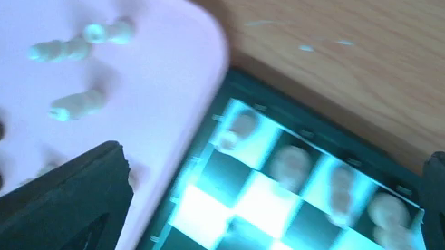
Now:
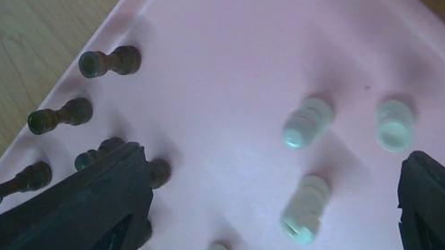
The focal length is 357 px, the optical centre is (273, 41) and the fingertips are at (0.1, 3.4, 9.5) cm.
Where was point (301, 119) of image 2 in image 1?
[46, 44]
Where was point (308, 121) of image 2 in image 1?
[53, 45]
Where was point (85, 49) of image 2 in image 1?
out of view
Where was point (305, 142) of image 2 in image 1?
[46, 56]
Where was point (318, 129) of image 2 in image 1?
[62, 49]
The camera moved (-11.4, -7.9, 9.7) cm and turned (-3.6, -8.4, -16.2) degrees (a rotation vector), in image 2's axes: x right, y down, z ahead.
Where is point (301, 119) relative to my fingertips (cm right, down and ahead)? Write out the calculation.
Same point in image 1: (46, 44)
Lens distortion: small
Without the rotation = (46, 44) rotated by (3.6, 8.4, 16.2) degrees = (122, -30)
Parallax in x = 122 - 301 = -179 px
Pixels from centre = 122 - 273 = -151 px
Depth = (focal length · move right - pixels from centre · move ahead) / parallax = (357 · (-11.4) - (-151) · 9.7) / (-179) = (-4069.8 - (-1464.7)) / (-179) = -2605.1 / (-179) = 14.6 cm
Right of the camera = (x - centre x) · depth / focal length = (301 - 273) · 14.6 / 357 = 1.1 cm
Down from the camera = (y - centre y) · depth / focal length = (119 - 41) · 14.6 / 357 = 3.2 cm
From the fingertips = (right, down, depth) - fingertips = (1.1, 3.2, 14.6) - (0.1, 3.4, 9.5) = (1.0, -0.2, 5.1) cm
Between the fingers? no
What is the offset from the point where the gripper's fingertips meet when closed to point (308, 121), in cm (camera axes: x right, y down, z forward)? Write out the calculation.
Same point in image 1: (53, 45)
Lens distortion: small
Without the rotation = (53, 45) rotated by (3.6, 8.4, 16.2) degrees = (128, -27)
Parallax in x = 128 - 308 = -180 px
Pixels from centre = 128 - 273 = -145 px
Depth = (focal length · move right - pixels from centre · move ahead) / parallax = (357 · (-11.4) - (-145) · 9.7) / (-180) = (-4069.8 - (-1406.5)) / (-180) = -2663.3 / (-180) = 14.8 cm
Right of the camera = (x - centre x) · depth / focal length = (308 - 273) · 14.8 / 357 = 1.5 cm
Down from the camera = (y - centre y) · depth / focal length = (121 - 41) · 14.8 / 357 = 3.3 cm
From the fingertips = (right, down, depth) - fingertips = (1.5, 3.3, 14.8) - (0.1, 3.4, 9.5) = (1.4, -0.1, 5.3) cm
Between the fingers? no
